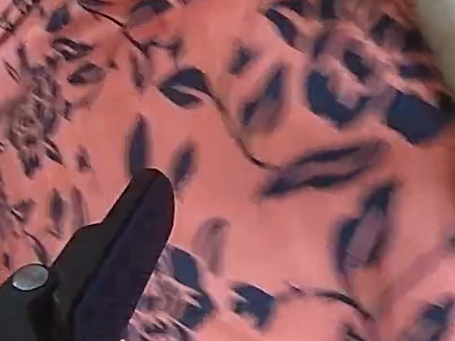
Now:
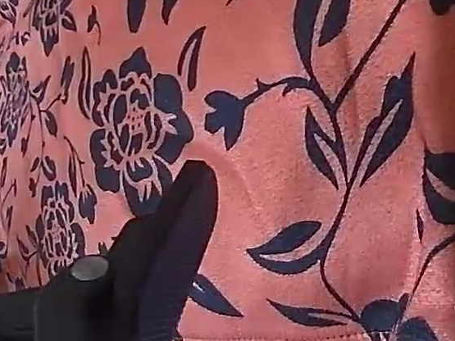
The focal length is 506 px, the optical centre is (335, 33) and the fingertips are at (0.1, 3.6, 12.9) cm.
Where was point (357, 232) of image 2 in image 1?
out of view
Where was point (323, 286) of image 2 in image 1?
out of view
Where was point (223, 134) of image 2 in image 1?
[252, 320]
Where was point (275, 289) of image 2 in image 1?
out of view
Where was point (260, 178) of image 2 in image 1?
out of view
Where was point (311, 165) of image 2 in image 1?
out of view
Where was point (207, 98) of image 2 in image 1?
[233, 286]
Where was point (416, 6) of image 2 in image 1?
out of view
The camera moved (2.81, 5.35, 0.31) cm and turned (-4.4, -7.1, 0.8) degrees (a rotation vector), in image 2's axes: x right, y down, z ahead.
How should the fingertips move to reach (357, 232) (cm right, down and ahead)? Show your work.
Same point in image 1: out of view, so can't triangulate
Depth by eye ≈ 12.2 cm
Right of the camera ≈ 0.6 cm
Down from the camera ≈ 5.1 cm
Offset = (right, down, depth) − fingertips = (0.6, 5.1, 12.2) − (0.1, 3.6, 12.9) = (0.5, 1.5, -0.7) cm
Between the fingers? maybe
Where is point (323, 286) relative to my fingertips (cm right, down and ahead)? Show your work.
Same point in image 1: out of view, so can't triangulate
Depth by eye ≈ 13.0 cm
Right of the camera ≈ -0.3 cm
Down from the camera ≈ 7.1 cm
Offset = (right, down, depth) − fingertips = (-0.3, 7.1, 13.0) − (0.1, 3.6, 12.9) = (-0.4, 3.5, 0.1) cm
Between the fingers? no
